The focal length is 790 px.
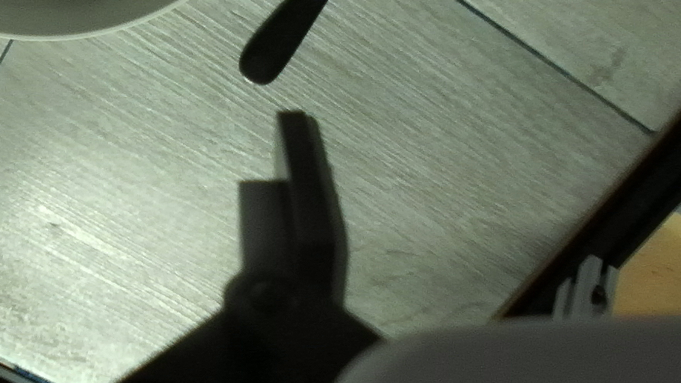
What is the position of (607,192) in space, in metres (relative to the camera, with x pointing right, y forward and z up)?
(0.142, 0.461, 0.000)

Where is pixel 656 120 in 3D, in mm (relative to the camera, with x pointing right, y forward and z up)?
(163, 445, 38)

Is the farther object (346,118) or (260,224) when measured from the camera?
(346,118)

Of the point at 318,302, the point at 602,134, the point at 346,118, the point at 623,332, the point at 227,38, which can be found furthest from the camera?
the point at 602,134

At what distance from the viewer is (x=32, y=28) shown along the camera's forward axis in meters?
0.349

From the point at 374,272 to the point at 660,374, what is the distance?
37.9 centimetres

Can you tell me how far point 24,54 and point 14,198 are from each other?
0.081 meters

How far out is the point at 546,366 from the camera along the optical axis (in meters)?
0.084

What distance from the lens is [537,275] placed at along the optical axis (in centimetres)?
48.0

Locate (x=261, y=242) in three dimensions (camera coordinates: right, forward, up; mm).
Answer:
(-13, 126, -8)

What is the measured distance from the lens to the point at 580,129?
0.441 meters

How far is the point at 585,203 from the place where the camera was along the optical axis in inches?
18.17

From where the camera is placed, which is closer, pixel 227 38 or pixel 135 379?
pixel 135 379

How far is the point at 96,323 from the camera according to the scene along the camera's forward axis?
1.474 feet

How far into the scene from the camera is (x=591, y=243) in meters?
0.458

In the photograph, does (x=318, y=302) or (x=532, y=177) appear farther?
(x=532, y=177)

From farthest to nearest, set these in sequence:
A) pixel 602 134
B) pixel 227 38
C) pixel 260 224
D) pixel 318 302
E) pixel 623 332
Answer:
pixel 602 134 → pixel 227 38 → pixel 260 224 → pixel 318 302 → pixel 623 332

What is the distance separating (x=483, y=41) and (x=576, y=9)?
4.7 centimetres

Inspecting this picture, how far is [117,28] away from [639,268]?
32.5cm

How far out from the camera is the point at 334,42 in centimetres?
39.7

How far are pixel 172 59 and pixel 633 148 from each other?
24.9cm

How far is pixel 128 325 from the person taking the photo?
1.487ft

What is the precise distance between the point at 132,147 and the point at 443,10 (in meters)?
0.172
